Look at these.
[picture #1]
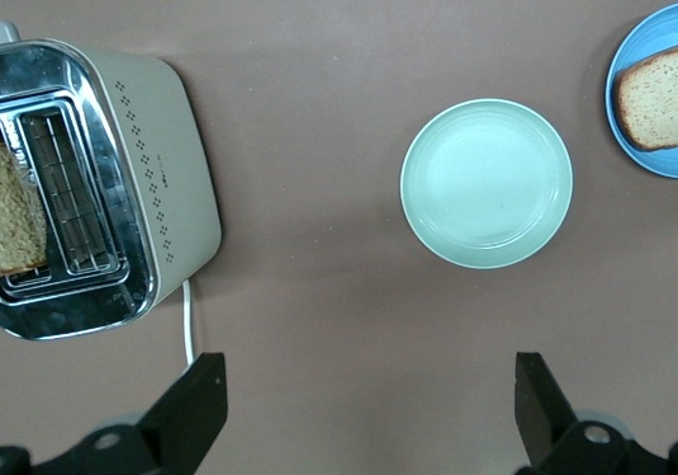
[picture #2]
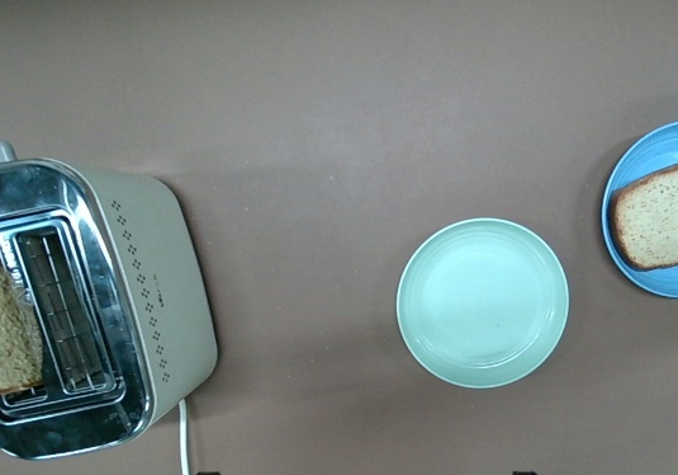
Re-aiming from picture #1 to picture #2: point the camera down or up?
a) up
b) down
a)
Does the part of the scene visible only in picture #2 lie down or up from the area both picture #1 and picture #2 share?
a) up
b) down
a)
